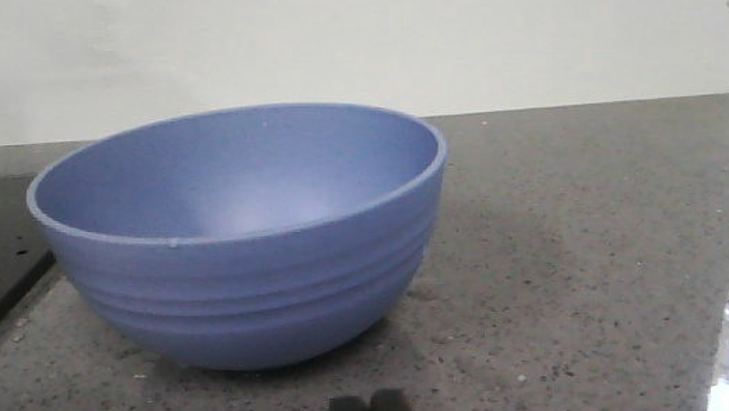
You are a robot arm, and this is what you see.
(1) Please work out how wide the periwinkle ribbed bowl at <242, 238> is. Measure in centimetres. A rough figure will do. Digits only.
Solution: 12
